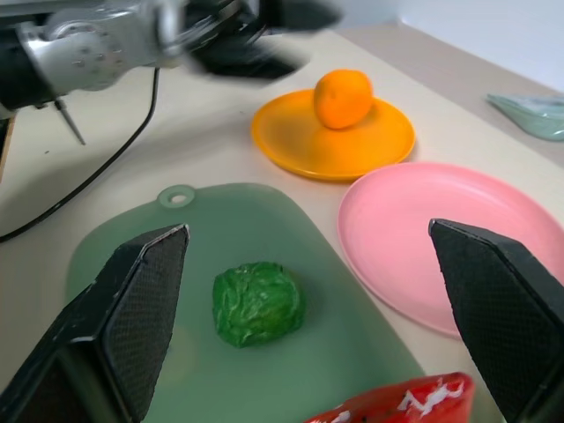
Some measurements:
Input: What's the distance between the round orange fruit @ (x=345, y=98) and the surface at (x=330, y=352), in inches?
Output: 11.3
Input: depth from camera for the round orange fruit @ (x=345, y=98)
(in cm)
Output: 40.7
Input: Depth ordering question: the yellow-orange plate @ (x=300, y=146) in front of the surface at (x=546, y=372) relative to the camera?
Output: no
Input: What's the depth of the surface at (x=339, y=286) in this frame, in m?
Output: 0.278
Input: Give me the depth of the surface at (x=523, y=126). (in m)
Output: 0.463
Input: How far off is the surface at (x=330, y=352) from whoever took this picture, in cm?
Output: 24.2
